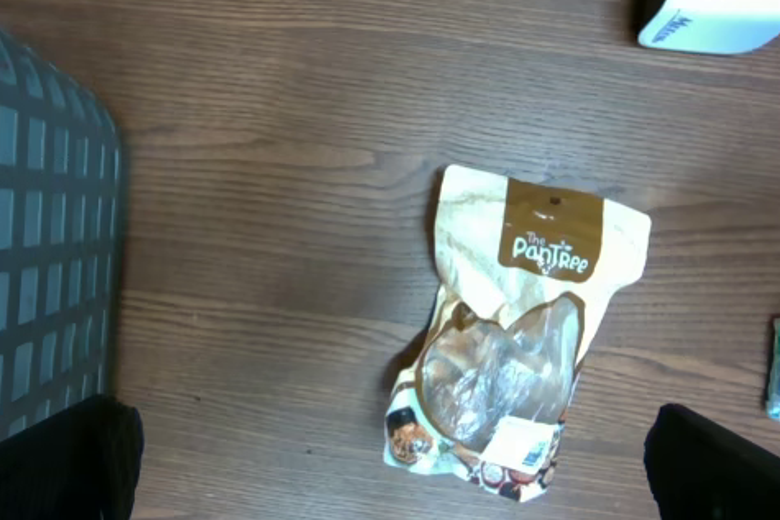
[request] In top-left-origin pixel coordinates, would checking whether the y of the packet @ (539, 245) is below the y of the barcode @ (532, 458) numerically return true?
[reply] yes
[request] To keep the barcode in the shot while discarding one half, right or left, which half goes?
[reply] left
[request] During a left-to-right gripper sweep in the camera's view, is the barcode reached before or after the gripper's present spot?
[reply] after
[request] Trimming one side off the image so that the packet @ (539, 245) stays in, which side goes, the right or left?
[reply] left
